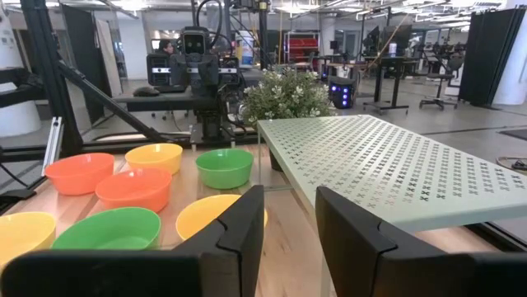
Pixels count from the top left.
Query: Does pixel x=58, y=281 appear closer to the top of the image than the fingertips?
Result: No.
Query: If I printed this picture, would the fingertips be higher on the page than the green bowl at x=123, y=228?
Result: Yes.
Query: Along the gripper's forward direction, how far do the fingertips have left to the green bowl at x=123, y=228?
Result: 21.7 cm.
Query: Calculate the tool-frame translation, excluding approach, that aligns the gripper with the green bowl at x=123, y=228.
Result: Shift 20.7 cm left and 17.6 cm down.
